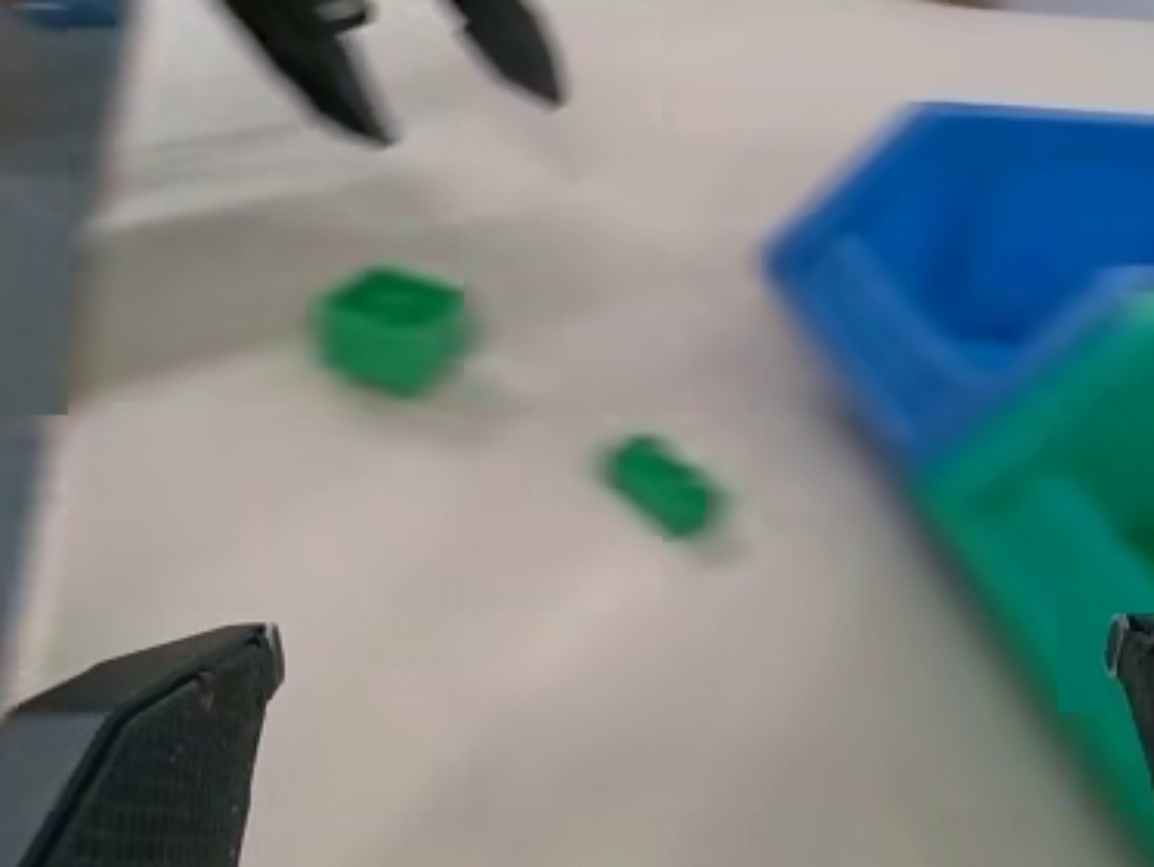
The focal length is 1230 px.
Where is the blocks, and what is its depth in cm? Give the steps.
Pixel: (388, 326)
Edge pixels: (314, 312), (464, 350)
Size in the image = √((464 - 314)² + (350 - 312)²) = 155 px
Real size ≈ 4.2 cm
Depth = focal length × real size / size in the image = 1230 × 4.2 / 155 = 33.3 cm
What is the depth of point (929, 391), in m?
0.29
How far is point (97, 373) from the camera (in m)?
0.34
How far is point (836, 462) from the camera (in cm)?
34.8
